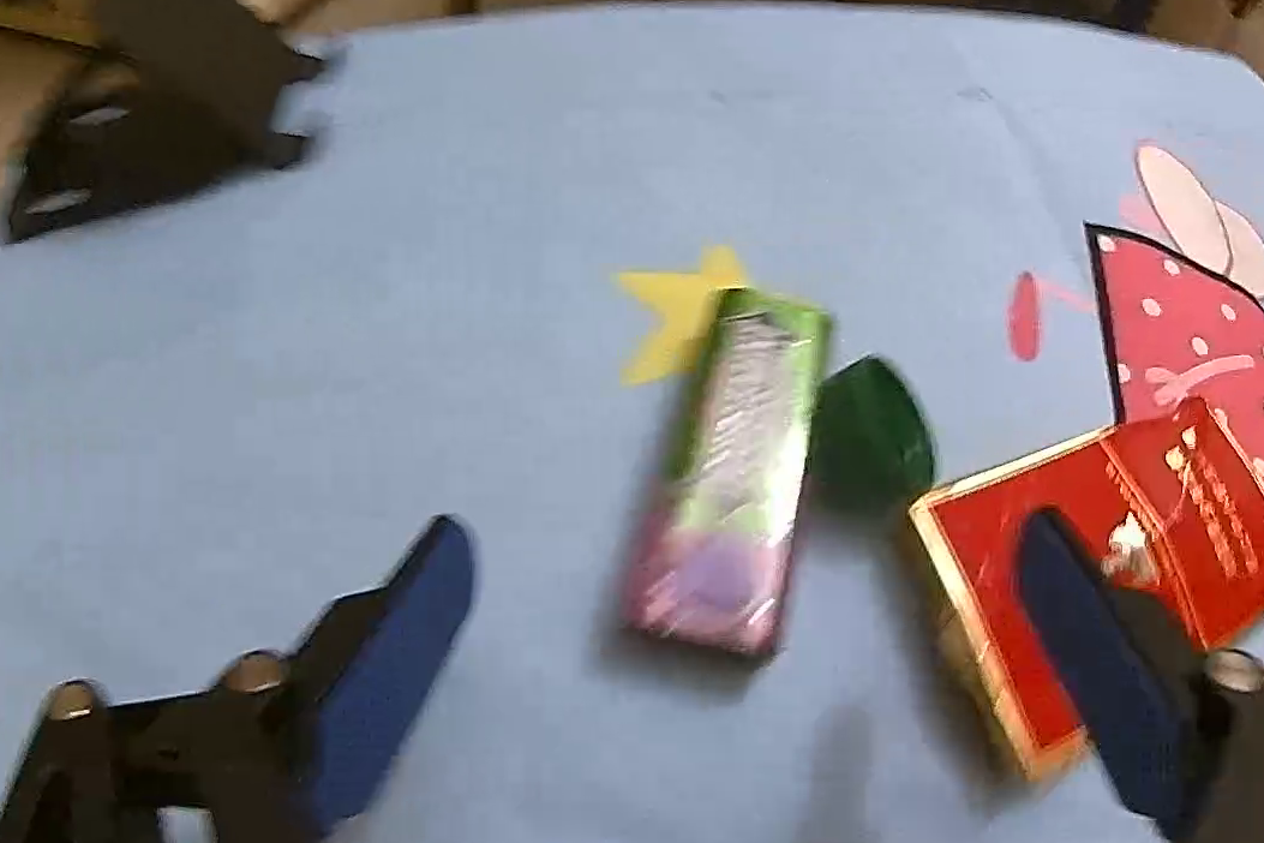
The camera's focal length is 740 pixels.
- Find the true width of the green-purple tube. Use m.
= 0.026
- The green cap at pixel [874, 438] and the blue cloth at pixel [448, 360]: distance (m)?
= 0.101
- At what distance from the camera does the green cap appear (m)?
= 0.147
